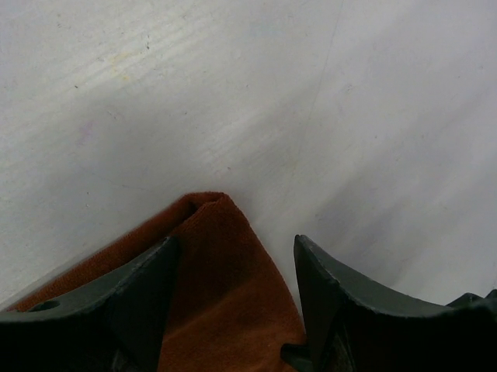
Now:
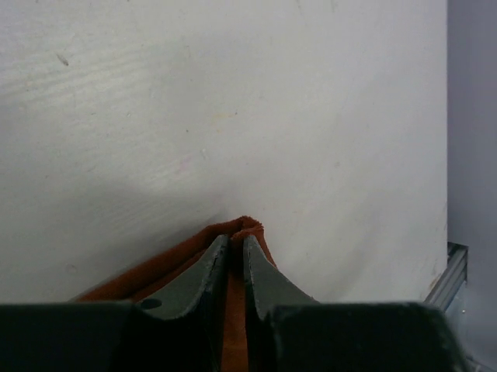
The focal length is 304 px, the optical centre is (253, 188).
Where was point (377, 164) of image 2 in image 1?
[427, 77]
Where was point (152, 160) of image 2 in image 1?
[36, 134]
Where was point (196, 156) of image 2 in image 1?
[100, 118]
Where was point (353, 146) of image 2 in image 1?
[375, 57]
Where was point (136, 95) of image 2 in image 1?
out of view
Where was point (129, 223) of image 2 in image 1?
[31, 213]
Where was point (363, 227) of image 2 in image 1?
[412, 170]
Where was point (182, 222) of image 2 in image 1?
[106, 201]
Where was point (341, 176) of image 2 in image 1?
[358, 105]
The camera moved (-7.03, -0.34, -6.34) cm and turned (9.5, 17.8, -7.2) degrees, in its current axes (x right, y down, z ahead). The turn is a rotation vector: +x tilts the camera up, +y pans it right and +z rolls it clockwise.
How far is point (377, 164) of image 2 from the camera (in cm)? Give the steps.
Match in image 1: (427, 77)
Lens distortion: small
With the camera's turn undone = (427, 77) rotated by (-9.5, -17.8, 7.2) degrees = (321, 154)
Shift in x = 321 - 377 = -56 px
Pixels from centre = 321 - 253 = 68 px
Depth = (focal length × move right - pixels from centre × move ahead) / shift = (304 × (-7.03) - 68 × (-6.34)) / (-56) = (-2137.12 - (-431.12)) / (-56) = -1706 / (-56) = 30.5 cm
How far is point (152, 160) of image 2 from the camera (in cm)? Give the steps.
Match in image 1: (36, 134)
Lens distortion: small
With the camera's turn undone = (36, 134) rotated by (-9.5, -17.8, 7.2) degrees = (-134, 133)
Shift in x = -134 - 152 = -286 px
Pixels from centre = -134 - 253 = -387 px
Depth = (focal length × move right - pixels from centre × move ahead) / shift = (304 × (-7.03) - (-387) × (-6.34)) / (-286) = (-2137.12 - 2453.58) / (-286) = -4590.7 / (-286) = 16.1 cm
